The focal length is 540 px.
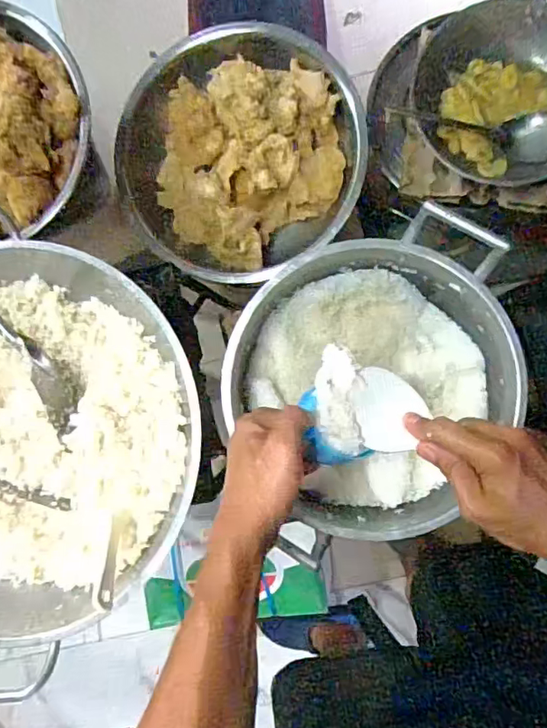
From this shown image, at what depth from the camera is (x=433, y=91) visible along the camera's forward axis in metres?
0.906

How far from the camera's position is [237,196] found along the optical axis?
913 millimetres

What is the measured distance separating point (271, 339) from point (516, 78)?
65.2 centimetres

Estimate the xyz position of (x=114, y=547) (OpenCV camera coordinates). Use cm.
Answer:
(-18.0, 20.9, 61.5)

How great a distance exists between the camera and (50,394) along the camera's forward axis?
0.670 m

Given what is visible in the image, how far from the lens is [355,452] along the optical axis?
465 mm

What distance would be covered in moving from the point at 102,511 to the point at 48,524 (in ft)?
0.354

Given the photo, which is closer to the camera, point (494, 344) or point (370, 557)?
point (494, 344)

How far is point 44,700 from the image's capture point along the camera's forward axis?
145.8 centimetres

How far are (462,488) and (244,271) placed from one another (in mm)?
628

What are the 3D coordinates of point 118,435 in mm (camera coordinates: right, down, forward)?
(-191, 88, 663)

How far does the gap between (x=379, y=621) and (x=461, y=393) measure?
32.39 inches

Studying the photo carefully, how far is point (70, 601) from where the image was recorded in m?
0.658

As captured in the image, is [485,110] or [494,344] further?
[485,110]

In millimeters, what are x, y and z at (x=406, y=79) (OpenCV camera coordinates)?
(233, -497, 944)

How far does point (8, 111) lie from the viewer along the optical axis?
0.730 m

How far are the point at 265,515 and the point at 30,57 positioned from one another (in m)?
0.731

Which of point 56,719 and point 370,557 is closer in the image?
point 370,557

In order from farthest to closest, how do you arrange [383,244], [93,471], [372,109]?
[372,109] → [93,471] → [383,244]

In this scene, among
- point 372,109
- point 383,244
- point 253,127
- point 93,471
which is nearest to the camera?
point 383,244

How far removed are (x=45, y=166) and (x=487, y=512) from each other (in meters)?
0.718

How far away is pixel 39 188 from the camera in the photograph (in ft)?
2.530

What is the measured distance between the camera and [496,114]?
0.906m
